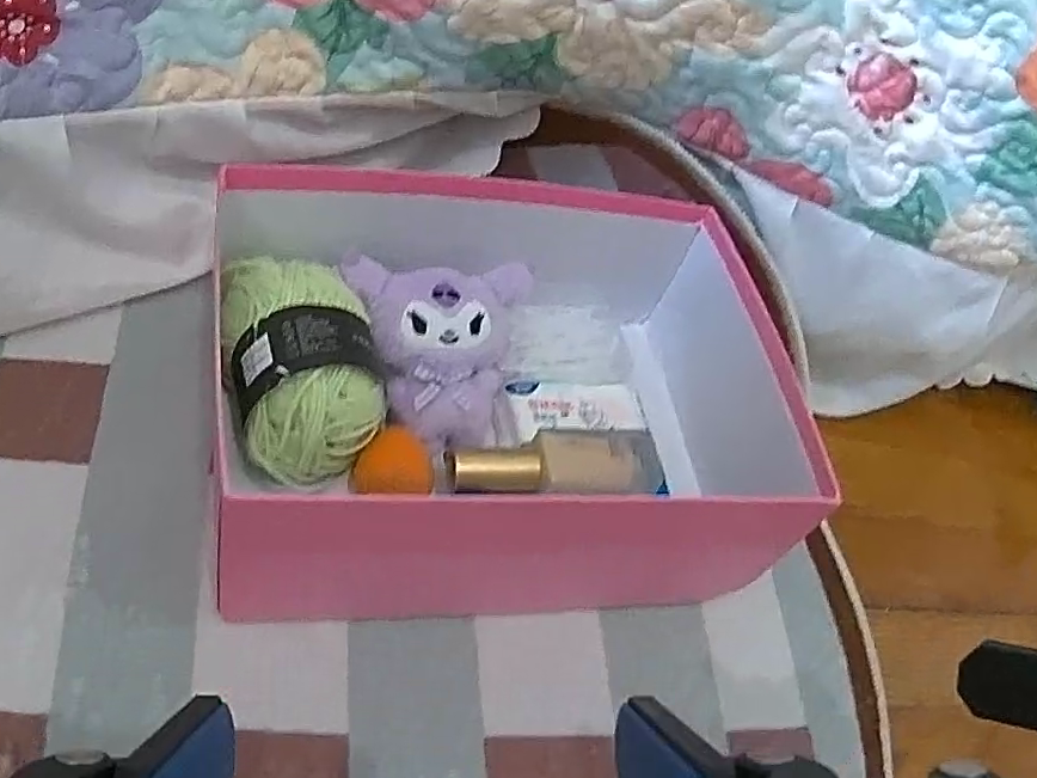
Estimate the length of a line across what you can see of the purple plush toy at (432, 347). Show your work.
Actual size ≈ 9.2 cm
Endpoints: (428, 447), (437, 268)
Size in pixels = √((437 - 428)² + (447 - 268)²) = 179 px
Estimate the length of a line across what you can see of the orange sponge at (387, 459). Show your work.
Actual size ≈ 3.6 cm
Endpoints: (355, 459), (430, 459)
Size in pixels = 430 - 355 = 75 px
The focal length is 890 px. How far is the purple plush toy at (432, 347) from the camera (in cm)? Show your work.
Distance = focal length × actual size / size in pixels = 890 × 9.2 / 179 = 45.7 cm
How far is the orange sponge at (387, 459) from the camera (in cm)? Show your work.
Distance = focal length × actual size / size in pixels = 890 × 3.6 / 75 = 42.7 cm
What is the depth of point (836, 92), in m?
0.39
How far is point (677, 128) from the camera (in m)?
0.45
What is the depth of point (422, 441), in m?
0.44
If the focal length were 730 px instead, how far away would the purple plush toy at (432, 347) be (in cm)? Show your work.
Distance = focal length × actual size / size in pixels = 730 × 9.2 / 179 = 37.5 cm
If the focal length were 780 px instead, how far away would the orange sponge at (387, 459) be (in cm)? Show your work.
Distance = focal length × actual size / size in pixels = 780 × 3.6 / 75 = 37.4 cm
